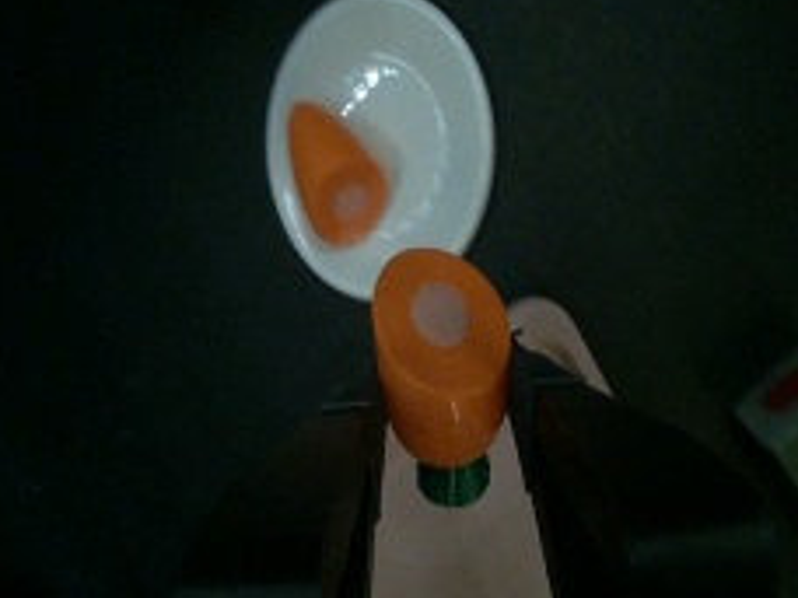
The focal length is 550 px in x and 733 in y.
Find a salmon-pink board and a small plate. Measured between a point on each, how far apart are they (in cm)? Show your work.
Salmon-pink board: pixel (474, 596), depth ~ 28.7 cm
Small plate: pixel (435, 61), depth ~ 26.2 cm
Gap across the image ~ 20.4 cm
Depth gap = 28.7 - 26.2 = 2.5 cm
Total distance = sqrt(gap across the image**2 + depth gap**2) = sqrt(20.4**2 + 2.5**2) = 20.6 cm
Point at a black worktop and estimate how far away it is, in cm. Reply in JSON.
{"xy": [684, 159], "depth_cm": 25.7}
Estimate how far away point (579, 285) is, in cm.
27.0
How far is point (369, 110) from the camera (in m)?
0.272
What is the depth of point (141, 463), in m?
0.309
